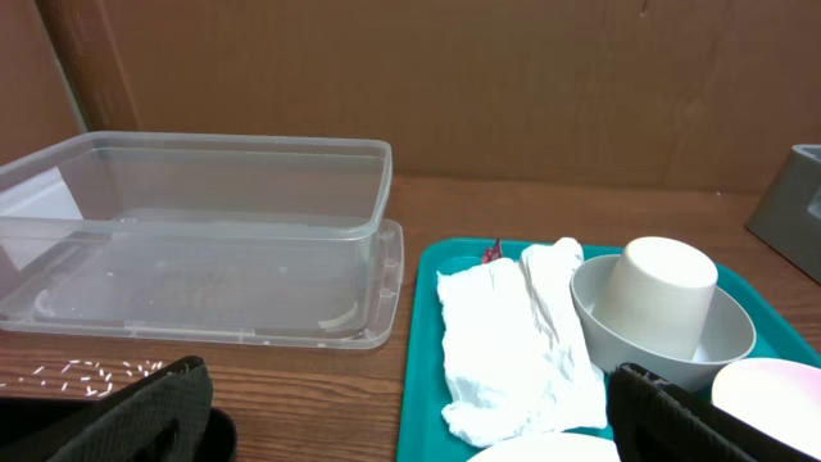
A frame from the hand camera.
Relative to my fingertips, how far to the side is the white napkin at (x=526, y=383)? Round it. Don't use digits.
three inches right
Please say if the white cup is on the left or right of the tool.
right
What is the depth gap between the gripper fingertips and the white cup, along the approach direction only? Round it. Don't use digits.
six inches
